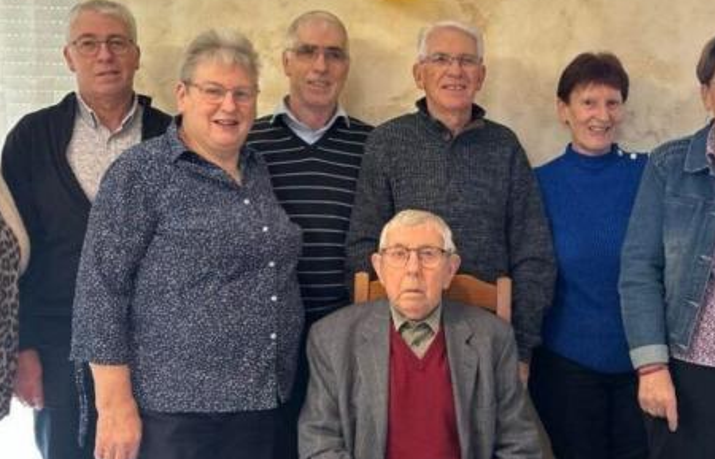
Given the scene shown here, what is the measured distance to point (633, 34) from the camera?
2.51 m

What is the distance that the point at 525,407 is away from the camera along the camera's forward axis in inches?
72.8

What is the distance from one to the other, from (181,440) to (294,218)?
2.13 ft

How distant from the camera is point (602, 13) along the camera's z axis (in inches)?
98.3

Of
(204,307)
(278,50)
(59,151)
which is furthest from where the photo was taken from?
(278,50)

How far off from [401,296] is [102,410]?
0.69 meters

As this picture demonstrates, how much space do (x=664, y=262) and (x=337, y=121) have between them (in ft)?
3.19

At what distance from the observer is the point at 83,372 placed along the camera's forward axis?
1883mm

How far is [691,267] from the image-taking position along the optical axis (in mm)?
1793

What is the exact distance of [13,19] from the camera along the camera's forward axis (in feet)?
7.94

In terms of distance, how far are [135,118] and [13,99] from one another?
0.59m

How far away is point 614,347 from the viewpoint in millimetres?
2088

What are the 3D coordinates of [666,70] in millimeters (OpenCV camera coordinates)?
(1053, -541, 2522)

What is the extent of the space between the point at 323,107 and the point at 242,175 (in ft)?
1.59

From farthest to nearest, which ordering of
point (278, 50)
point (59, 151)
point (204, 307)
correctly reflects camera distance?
1. point (278, 50)
2. point (59, 151)
3. point (204, 307)

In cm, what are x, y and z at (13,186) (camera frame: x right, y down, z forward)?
(-92, -12, 208)

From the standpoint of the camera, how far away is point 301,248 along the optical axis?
184 cm

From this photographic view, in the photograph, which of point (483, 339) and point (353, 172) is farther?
point (353, 172)

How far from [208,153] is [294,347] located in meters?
0.49

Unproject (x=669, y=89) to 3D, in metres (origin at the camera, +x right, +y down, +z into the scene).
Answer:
(1.07, -0.48, 2.53)

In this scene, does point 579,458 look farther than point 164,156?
Yes

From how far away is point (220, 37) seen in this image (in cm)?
171
